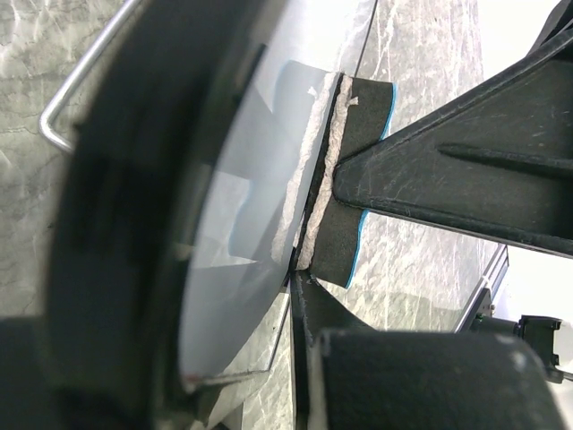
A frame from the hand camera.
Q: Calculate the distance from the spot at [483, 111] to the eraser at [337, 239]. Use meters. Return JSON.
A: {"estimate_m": 0.061}
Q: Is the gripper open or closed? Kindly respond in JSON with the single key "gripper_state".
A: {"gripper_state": "open"}
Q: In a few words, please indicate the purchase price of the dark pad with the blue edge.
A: The photo cannot tell its price.
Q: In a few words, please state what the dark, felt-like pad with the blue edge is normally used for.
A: Most likely wiping a whiteboard clean.
